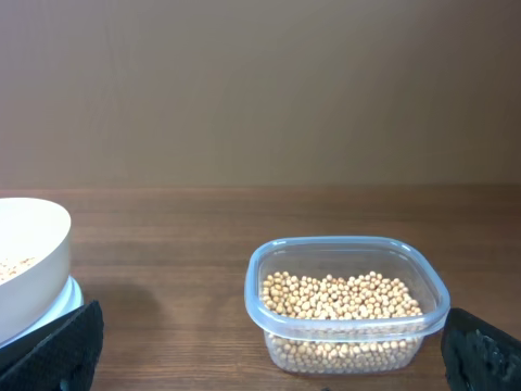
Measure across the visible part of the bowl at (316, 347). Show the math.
True size ≈ 15.1 cm
Edges: (246, 305), (448, 305)
Size in pixels = 448 − 246 = 202 px
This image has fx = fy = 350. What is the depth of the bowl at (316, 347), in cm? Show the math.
Depth = focal length × true size / size in pixels = 350 × 15.1 / 202 = 26.2 cm
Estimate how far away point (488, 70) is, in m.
0.57
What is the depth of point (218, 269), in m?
0.42
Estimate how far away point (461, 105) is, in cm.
59.0
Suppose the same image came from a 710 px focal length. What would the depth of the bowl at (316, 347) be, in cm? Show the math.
Depth = focal length × true size / size in pixels = 710 × 15.1 / 202 = 53.1 cm
